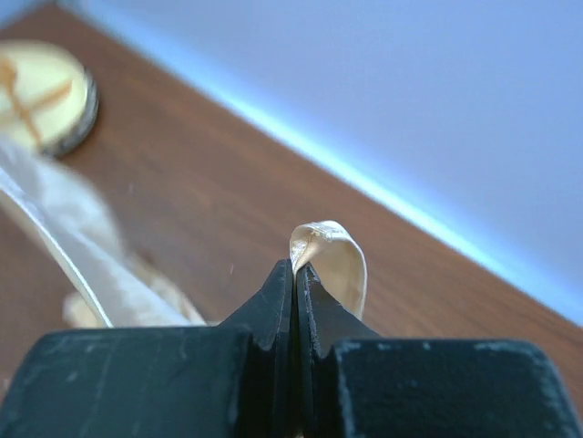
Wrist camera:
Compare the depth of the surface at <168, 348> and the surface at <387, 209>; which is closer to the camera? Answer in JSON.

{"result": "surface at <168, 348>"}

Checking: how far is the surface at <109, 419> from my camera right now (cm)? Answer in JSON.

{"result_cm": 2.9}

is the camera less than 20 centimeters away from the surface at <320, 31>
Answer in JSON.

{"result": false}

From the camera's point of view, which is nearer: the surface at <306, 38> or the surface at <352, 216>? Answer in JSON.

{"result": "surface at <306, 38>"}

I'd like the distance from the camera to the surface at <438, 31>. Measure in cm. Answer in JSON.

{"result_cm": 35.3}

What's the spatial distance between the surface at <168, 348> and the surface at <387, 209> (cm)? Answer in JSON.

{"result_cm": 54.7}

